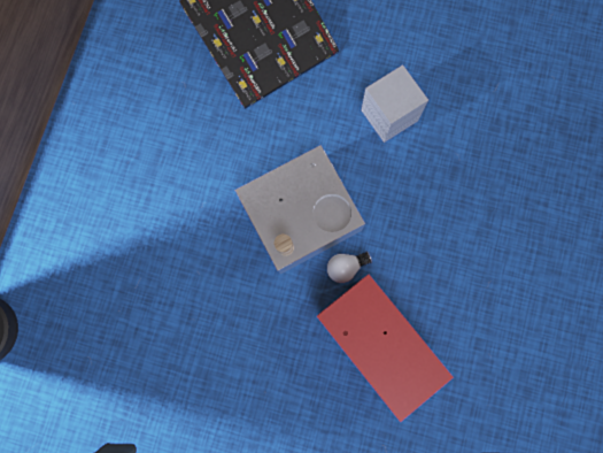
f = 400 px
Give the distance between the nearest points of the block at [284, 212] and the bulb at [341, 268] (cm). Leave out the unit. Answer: 1.4
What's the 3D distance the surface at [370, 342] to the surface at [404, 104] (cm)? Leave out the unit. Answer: 29.0
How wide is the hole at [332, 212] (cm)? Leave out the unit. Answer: 4.7
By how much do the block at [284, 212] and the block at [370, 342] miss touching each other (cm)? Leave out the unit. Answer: 5.6
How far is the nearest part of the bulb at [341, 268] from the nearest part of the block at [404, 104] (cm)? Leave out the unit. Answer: 15.4
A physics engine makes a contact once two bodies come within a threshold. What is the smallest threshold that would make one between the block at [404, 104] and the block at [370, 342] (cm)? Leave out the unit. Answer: 18.8
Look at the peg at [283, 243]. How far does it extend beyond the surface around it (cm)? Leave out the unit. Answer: 3.2
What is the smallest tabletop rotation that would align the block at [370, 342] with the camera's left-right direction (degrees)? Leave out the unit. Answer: 52
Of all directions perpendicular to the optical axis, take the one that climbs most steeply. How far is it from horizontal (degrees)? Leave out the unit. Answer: 12
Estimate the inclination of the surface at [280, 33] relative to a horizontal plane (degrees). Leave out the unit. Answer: 15
